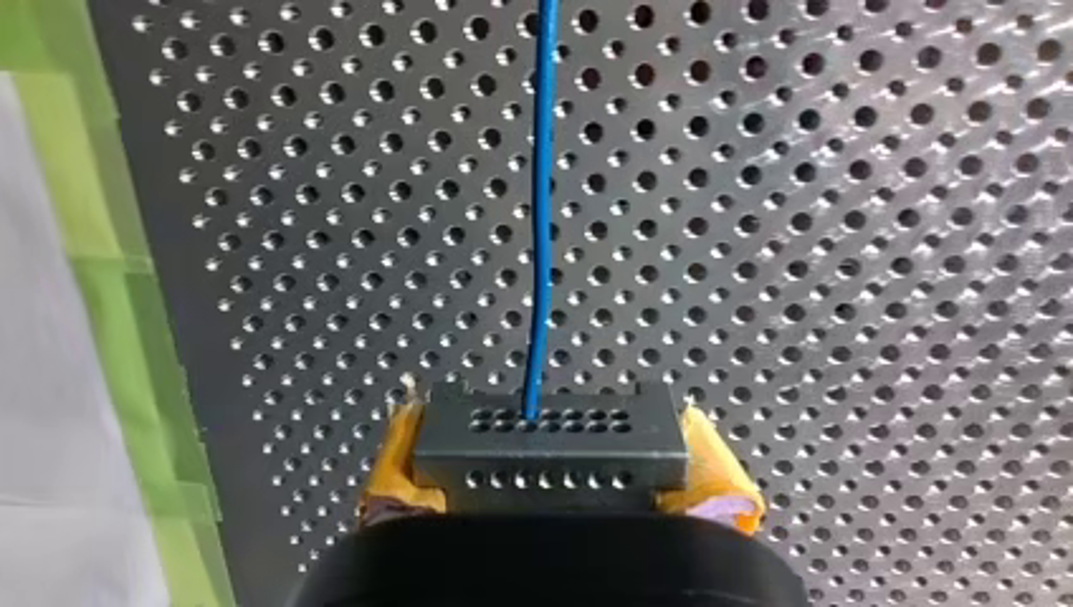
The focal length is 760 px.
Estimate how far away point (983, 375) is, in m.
0.33
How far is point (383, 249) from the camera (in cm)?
32.8
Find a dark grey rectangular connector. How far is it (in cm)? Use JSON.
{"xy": [590, 459], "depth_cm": 11.3}
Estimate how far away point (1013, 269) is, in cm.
30.5
